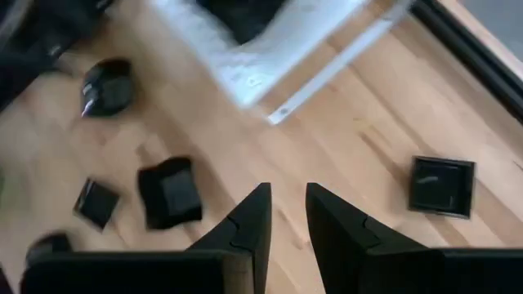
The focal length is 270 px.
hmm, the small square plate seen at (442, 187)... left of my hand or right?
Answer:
right
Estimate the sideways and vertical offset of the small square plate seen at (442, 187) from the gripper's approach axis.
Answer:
0.184 m right, 0.088 m down
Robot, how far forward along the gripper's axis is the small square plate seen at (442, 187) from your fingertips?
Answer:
approx. 0.161 m
